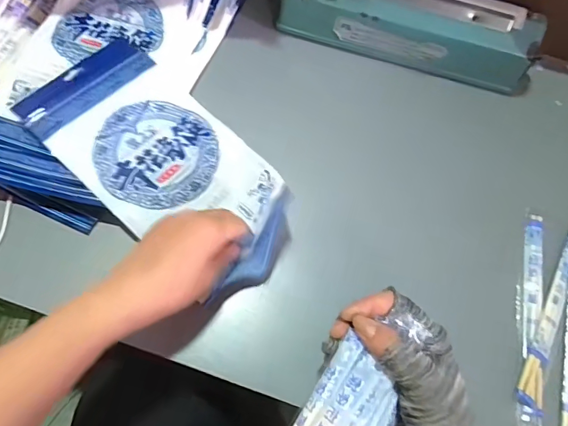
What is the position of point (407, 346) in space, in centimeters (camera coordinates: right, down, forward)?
(8.4, 9.0, 30.0)

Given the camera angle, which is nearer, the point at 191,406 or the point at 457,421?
the point at 457,421

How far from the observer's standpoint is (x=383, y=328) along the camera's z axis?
30.9cm

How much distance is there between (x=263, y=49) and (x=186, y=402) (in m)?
0.464

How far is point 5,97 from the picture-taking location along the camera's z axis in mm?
440

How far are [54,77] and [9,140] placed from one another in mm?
81

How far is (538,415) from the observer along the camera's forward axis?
389 millimetres

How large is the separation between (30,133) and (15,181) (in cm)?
5.0

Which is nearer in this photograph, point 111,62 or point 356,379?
point 356,379

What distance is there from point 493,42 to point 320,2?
201 mm

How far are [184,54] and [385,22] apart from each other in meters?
0.242

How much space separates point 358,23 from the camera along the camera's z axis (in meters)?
0.493

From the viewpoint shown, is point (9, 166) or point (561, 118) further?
point (561, 118)

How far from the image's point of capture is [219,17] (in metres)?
0.522

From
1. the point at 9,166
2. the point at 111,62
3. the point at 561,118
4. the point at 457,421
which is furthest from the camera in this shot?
the point at 561,118

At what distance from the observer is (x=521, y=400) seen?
389mm

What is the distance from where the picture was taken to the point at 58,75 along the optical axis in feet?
1.434

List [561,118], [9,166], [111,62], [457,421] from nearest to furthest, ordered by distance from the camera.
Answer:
1. [457,421]
2. [9,166]
3. [111,62]
4. [561,118]

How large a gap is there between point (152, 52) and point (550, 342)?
50.5 centimetres

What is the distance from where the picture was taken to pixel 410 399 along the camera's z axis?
0.970 ft

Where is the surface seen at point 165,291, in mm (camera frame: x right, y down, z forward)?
(-93, 60, 331)

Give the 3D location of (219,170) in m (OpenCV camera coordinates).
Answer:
(-0.070, -0.046, 0.446)

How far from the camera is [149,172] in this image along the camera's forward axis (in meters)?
0.425
